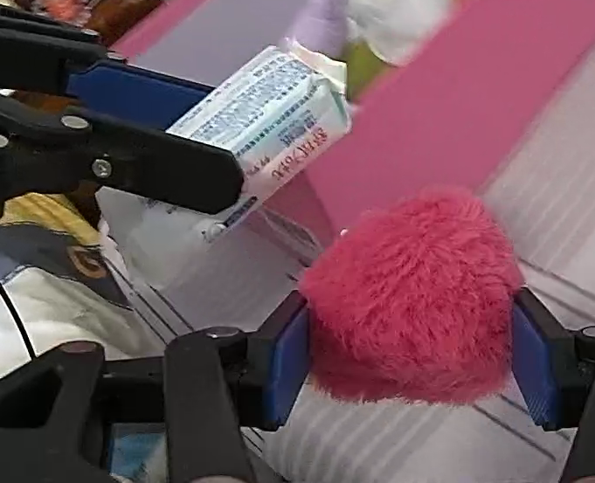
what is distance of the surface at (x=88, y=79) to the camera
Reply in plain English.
The surface at (x=88, y=79) is at a depth of 20.9 cm.
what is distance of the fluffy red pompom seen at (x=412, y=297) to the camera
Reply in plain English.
The fluffy red pompom seen at (x=412, y=297) is at a depth of 13.7 cm.
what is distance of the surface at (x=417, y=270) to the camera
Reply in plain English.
The surface at (x=417, y=270) is at a depth of 14.1 cm.
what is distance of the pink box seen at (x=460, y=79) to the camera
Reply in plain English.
The pink box seen at (x=460, y=79) is at a depth of 29.3 cm.
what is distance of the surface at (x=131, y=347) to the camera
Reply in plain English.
The surface at (x=131, y=347) is at a depth of 84.7 cm.
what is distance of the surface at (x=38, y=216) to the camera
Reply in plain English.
The surface at (x=38, y=216) is at a depth of 104.4 cm.
